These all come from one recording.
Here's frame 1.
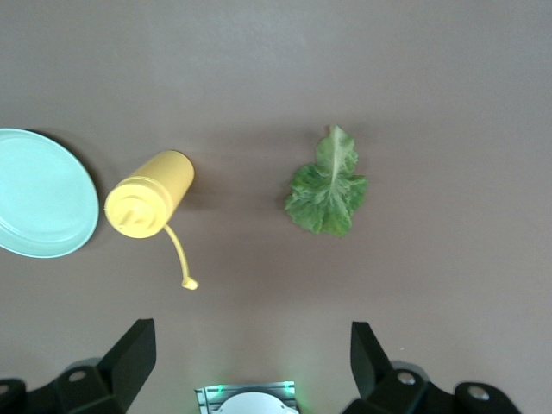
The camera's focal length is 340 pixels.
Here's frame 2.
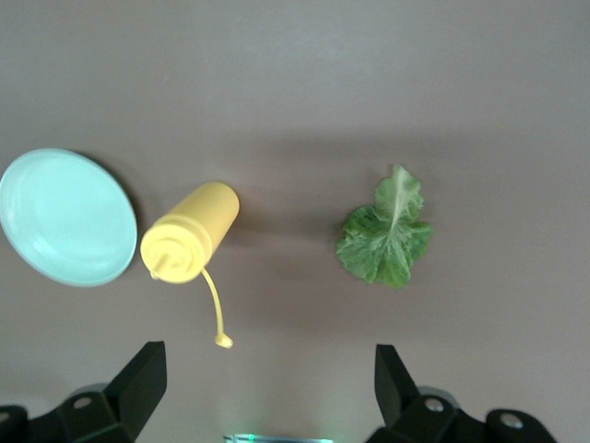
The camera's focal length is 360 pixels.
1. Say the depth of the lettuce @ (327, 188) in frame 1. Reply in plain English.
Somewhere near 497 millimetres.
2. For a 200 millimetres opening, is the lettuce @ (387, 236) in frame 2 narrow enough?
Yep
